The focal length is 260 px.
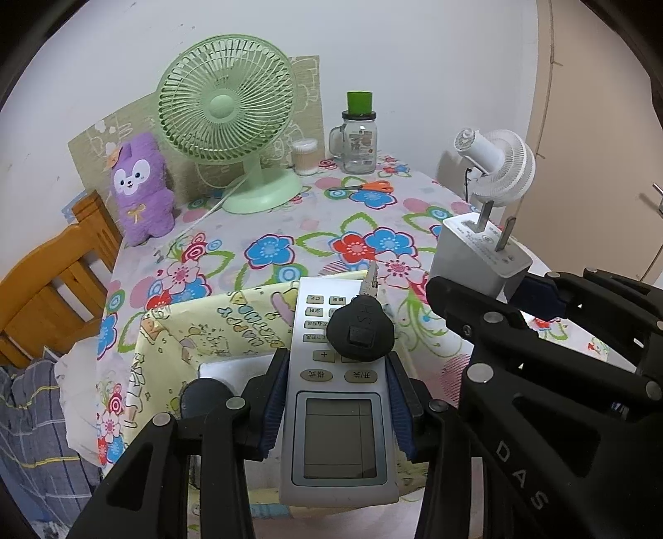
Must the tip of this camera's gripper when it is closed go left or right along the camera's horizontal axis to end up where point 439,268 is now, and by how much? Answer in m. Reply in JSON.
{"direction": "right", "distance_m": 0.048}

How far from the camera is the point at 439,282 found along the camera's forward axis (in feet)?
0.345

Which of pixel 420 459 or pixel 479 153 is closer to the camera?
pixel 420 459

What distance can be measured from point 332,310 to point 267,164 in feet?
1.774

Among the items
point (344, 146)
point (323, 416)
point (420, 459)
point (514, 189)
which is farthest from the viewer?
point (514, 189)

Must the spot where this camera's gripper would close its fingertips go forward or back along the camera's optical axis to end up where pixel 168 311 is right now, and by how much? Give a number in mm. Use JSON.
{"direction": "forward", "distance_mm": 42}

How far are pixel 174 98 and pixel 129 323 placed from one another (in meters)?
0.327

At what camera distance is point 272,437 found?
75mm

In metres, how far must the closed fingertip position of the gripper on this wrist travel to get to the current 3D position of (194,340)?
0.141

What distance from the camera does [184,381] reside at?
19.5cm

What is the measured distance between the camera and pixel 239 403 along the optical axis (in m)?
0.075

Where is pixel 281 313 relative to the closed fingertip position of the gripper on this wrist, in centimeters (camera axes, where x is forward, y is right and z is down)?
(6.6, -4.0, -1.6)

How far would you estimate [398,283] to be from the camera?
1.006ft

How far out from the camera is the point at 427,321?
0.269m

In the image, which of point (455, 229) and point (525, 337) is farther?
point (455, 229)

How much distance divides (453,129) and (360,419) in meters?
0.929

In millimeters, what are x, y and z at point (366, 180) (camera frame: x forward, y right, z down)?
(494, 69, -227)

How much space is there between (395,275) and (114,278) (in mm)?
492

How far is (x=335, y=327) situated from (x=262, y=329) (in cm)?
11.5

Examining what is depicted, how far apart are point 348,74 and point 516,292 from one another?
2.056 ft

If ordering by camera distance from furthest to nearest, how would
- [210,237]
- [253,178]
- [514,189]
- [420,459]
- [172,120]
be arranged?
[514,189], [253,178], [210,237], [172,120], [420,459]

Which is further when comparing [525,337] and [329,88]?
[329,88]

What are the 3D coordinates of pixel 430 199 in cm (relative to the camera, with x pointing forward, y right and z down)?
(44.0, 18.5, -17.2)

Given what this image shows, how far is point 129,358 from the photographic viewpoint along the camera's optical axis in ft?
0.801

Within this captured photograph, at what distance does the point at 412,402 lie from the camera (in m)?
0.077

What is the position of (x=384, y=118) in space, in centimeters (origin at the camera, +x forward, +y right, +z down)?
(57.7, 14.0, -47.1)

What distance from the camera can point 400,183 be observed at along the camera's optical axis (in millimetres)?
483
